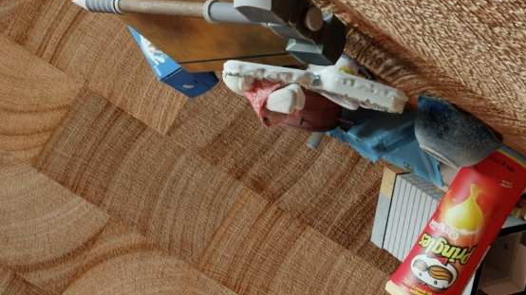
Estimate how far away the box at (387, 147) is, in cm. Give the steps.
Edges: (328, 132), (443, 176)
Physical span ≈ 17.7 cm
Apparent span = sqrt((443 - 328)^2 + (176 - 132)^2) = 123 px
Focal length ≈ 870 px
Distance = focal length * physical span / apparent span = 870 * 17.7 / 123 = 125.2 cm
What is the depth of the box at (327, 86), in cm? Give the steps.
Edges: (222, 70), (406, 95)
Physical span ≈ 19.9 cm
Apparent span = sqrt((406 - 222)^2 + (95 - 70)^2) = 186 px
Distance = focal length * physical span / apparent span = 870 * 19.9 / 186 = 93.1 cm
